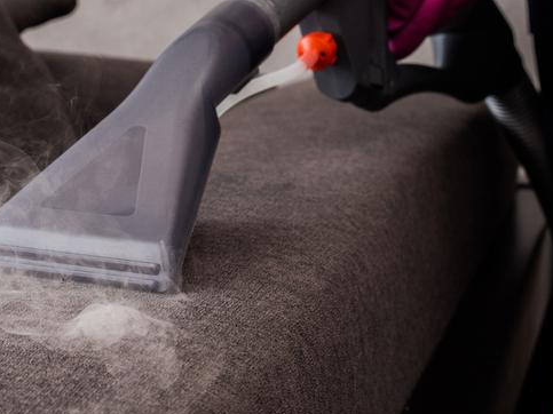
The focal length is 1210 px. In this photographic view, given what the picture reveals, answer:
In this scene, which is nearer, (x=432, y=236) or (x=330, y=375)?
(x=330, y=375)

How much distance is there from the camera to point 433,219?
1021 millimetres

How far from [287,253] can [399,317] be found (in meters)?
0.13

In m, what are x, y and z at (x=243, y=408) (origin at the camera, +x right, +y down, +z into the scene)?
(-0.02, 0.09, 0.58)

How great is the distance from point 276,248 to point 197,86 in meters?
0.11

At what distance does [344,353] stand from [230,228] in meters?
0.13

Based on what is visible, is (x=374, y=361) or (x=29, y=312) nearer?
(x=29, y=312)

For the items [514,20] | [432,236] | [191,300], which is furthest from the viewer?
[514,20]

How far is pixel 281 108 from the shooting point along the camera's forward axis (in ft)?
4.23

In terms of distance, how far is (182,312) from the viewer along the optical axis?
2.12 ft

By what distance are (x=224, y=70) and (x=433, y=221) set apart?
1.08ft

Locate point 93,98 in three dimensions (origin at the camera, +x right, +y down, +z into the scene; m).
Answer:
(-0.19, -0.11, 1.24)

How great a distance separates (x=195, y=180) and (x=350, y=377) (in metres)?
0.15

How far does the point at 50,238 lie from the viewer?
0.70 metres

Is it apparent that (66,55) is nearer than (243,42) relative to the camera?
No

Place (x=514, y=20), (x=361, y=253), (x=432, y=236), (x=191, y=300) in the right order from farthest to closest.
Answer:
(x=514, y=20), (x=432, y=236), (x=361, y=253), (x=191, y=300)

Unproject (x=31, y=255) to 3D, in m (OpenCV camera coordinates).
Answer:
(-0.14, 0.03, 0.71)

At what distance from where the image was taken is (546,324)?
1.52 m

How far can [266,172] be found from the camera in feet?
3.16

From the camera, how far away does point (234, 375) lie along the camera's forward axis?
59cm

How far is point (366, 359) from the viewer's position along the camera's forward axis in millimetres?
767

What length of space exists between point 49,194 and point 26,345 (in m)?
0.14

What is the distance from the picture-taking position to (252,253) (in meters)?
0.75
